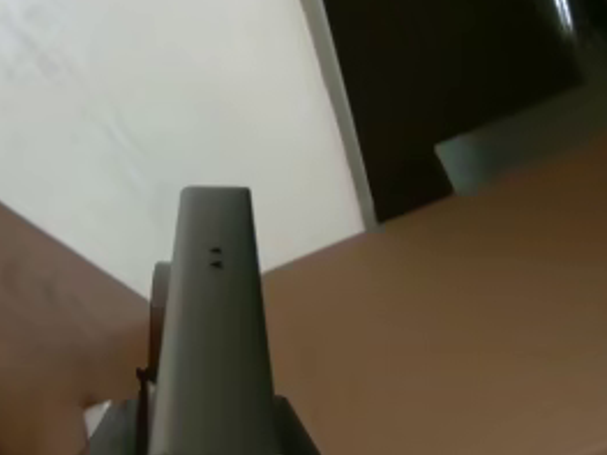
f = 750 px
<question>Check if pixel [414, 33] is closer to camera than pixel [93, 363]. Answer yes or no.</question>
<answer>No.</answer>
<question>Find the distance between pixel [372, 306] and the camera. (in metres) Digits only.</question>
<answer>1.148</answer>
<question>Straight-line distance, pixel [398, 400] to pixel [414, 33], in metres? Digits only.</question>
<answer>0.559</answer>
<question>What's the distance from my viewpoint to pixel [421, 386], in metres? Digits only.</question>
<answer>1.099</answer>
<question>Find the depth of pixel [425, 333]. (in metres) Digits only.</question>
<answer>1.117</answer>
